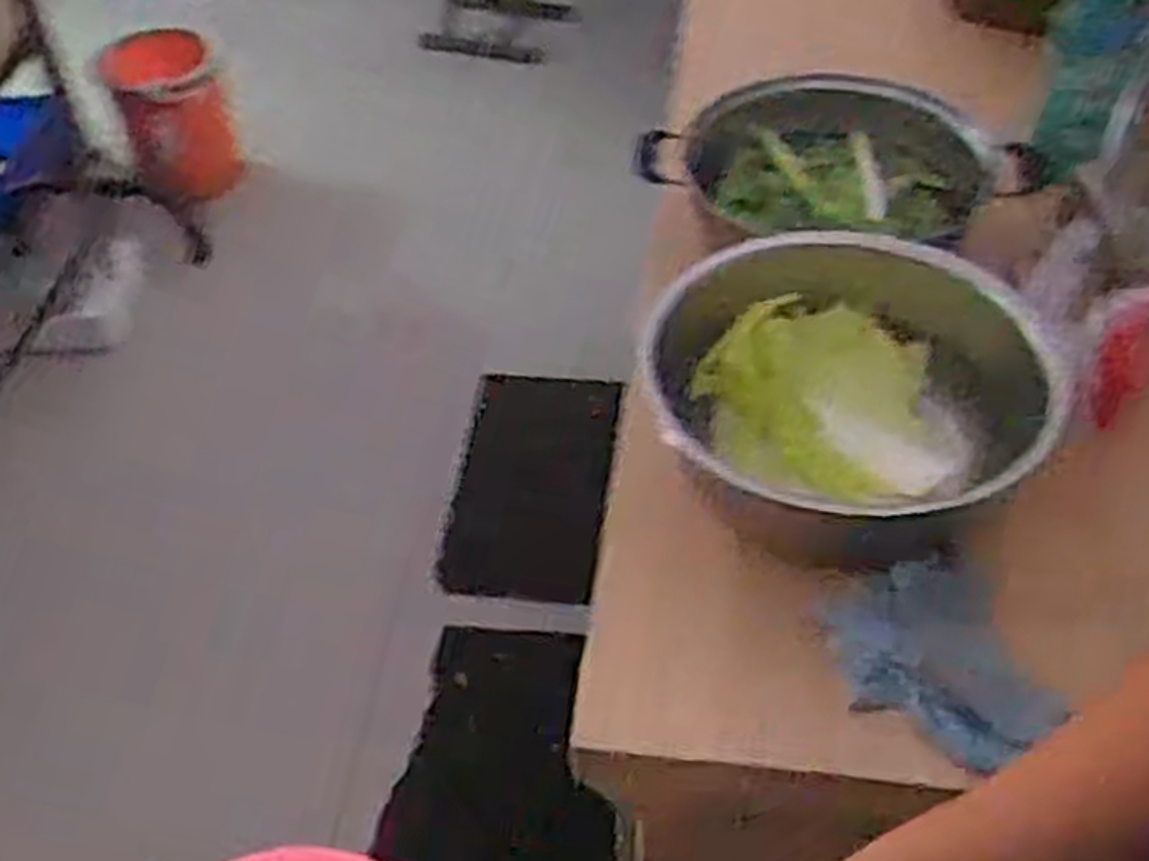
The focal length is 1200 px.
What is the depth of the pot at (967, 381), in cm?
88.0
